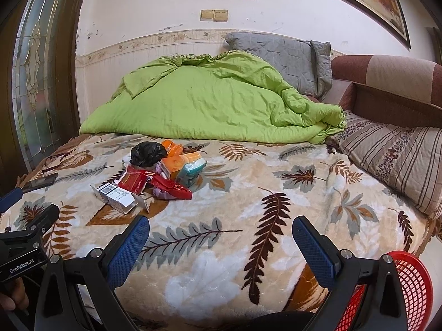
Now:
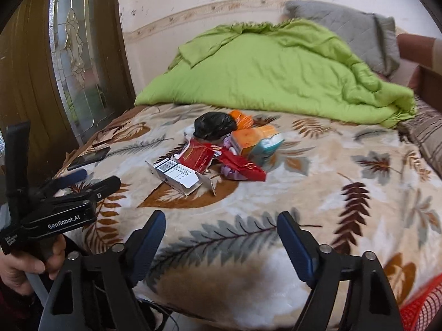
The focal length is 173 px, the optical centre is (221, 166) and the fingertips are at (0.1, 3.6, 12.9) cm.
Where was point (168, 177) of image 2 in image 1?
[109, 198]
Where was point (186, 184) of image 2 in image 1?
[124, 203]
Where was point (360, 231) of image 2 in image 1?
[280, 231]
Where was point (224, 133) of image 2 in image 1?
[156, 160]
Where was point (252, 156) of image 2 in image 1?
[179, 179]
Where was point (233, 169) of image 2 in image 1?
[163, 190]
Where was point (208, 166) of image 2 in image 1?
[142, 189]
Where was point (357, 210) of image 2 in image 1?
[276, 215]
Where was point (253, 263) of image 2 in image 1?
[184, 264]
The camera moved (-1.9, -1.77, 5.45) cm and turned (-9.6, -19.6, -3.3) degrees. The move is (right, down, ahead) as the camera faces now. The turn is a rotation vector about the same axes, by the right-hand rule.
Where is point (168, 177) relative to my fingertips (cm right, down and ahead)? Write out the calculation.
In image 1: (109, 198)
Lens distortion: too large to triangulate
Depth ≈ 27.3 cm
Right of the camera ≈ -8.6 cm
Down from the camera ≈ 1.8 cm
Offset = (right, down, depth) - fingertips = (-8.6, 1.8, 27.3) - (0.1, 3.6, 12.9) = (-8.7, -1.8, 14.4) cm
Would the fingertips close on that exact spot? no
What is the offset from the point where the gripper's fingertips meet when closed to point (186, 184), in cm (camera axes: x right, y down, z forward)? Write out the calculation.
In image 1: (124, 203)
Lens distortion: too large to triangulate
Depth ≈ 25.7 cm
Right of the camera = (x - centre x) * depth / focal length = (186 - 221) * 25.7 / 173 = -5.2 cm
Down from the camera = (y - centre y) * depth / focal length = (184 - 166) * 25.7 / 173 = 2.7 cm
Offset = (right, down, depth) - fingertips = (-5.2, 2.7, 25.7) - (0.1, 3.6, 12.9) = (-5.3, -0.9, 12.8) cm
Would the fingertips close on that exact spot? no
